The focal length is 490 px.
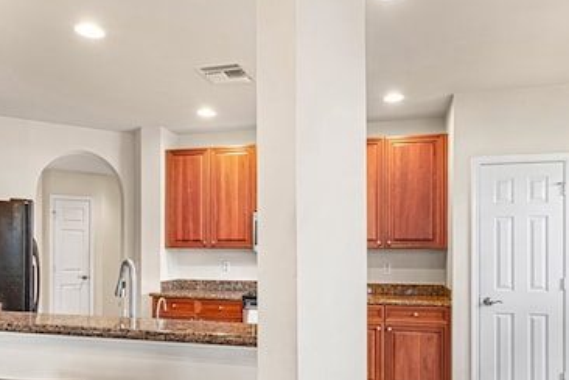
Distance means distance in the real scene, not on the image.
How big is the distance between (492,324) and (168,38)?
3.21m

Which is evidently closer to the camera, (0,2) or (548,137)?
(0,2)

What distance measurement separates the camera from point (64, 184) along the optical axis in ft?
22.4

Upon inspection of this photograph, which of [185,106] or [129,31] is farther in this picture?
[185,106]

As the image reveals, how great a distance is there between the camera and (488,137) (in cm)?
403

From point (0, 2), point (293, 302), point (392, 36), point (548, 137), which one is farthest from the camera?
point (548, 137)

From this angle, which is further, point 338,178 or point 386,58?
point 386,58

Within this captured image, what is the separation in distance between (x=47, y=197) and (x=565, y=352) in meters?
6.27

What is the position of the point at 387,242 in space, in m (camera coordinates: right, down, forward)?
(0.97, 0.50, 4.58)

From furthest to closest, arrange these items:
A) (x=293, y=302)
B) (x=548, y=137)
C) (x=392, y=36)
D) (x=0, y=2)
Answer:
(x=548, y=137) → (x=392, y=36) → (x=0, y=2) → (x=293, y=302)

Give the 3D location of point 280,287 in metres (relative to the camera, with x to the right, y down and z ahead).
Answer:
(-0.01, 0.27, 1.33)

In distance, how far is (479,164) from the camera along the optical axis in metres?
4.01

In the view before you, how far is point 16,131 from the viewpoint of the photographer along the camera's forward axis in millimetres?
4882

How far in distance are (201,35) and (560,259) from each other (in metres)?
3.12

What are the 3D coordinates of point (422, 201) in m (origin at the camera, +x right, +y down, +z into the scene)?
(1.27, 0.12, 4.54)

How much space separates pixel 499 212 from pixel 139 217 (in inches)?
143

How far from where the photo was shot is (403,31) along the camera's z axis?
2.96m

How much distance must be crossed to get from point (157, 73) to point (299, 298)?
109 inches

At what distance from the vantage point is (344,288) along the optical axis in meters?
1.46

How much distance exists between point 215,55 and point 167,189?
230cm

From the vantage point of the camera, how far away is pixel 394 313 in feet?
13.6

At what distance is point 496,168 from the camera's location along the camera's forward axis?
3.99 m

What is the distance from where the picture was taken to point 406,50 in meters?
3.23
